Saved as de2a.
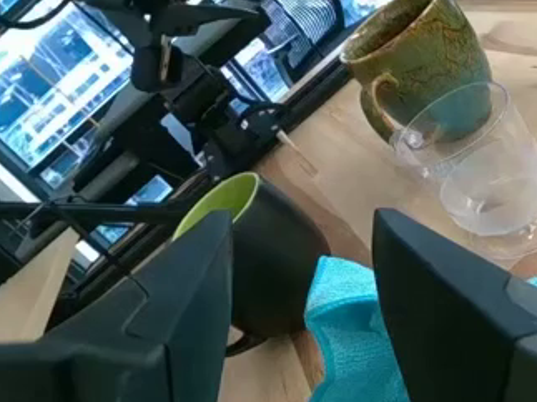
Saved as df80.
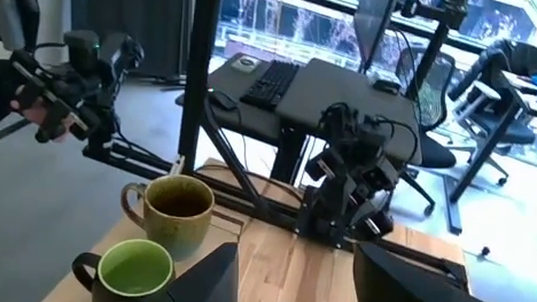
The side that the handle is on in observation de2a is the right.
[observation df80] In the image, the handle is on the left.
